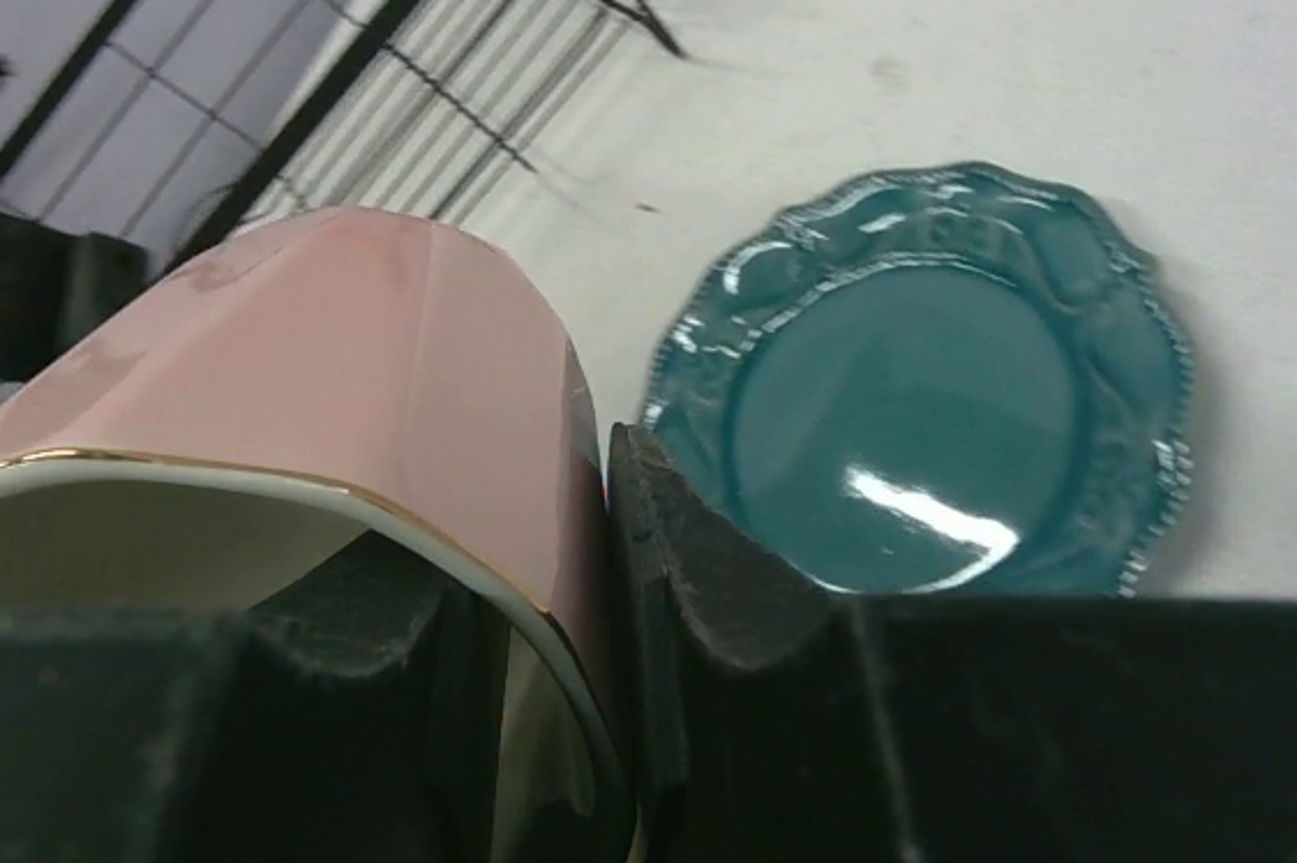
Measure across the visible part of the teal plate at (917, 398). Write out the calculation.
True span ≈ 19.4 cm
Opposite edges: (651, 378), (1189, 378)
Apparent span = 1189 − 651 = 538 px
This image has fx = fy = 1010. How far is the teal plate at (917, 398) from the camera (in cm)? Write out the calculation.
Distance from the camera = focal length × true span ÷ apparent span = 1010 × 19.4 ÷ 538 = 36.4 cm
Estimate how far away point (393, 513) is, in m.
0.083
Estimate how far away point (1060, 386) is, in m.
0.339
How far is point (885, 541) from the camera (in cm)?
35.2
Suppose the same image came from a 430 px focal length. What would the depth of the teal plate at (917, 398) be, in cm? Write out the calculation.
Distance from the camera = focal length × true span ÷ apparent span = 430 × 19.4 ÷ 538 = 15.5 cm
